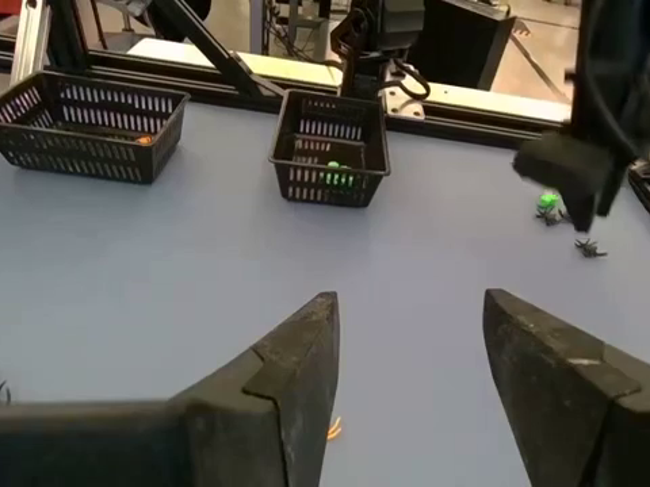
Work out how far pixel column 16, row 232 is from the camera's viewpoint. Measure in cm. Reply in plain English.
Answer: 37.9 centimeters.
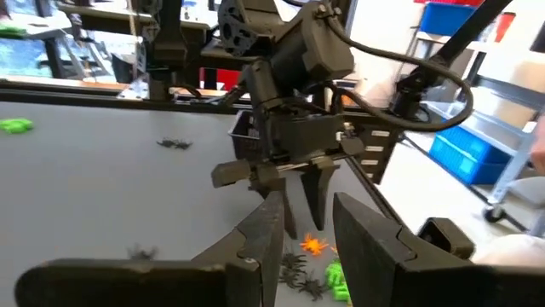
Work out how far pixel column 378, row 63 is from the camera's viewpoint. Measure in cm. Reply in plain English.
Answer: 316.2 centimeters.
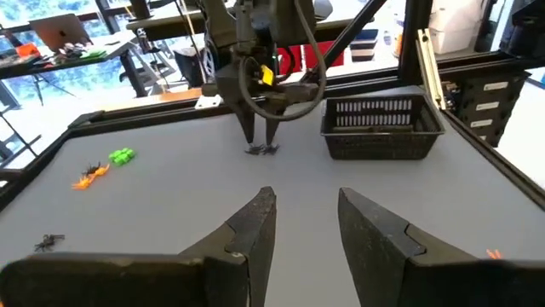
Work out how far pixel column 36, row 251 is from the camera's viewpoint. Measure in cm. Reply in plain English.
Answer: 34.7 centimeters.
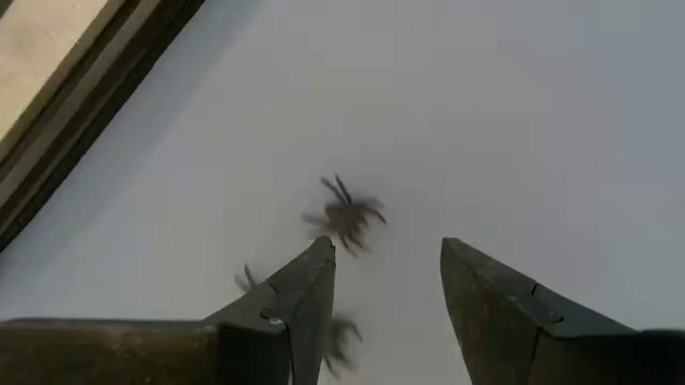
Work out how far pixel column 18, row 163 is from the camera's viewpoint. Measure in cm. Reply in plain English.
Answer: 15.2 centimeters.
